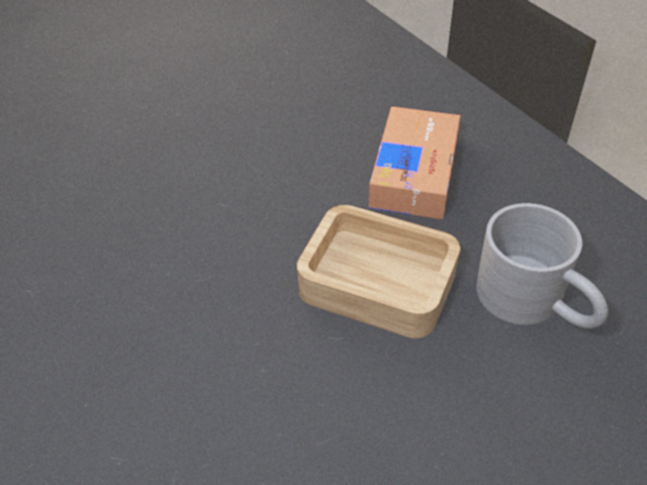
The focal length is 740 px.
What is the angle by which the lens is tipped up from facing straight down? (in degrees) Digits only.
43

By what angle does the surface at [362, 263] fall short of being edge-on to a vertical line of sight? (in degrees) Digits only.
90

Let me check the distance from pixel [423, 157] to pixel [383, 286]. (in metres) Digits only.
0.15

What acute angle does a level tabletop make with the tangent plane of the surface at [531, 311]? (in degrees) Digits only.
88

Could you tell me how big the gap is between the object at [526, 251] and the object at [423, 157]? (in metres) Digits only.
0.07

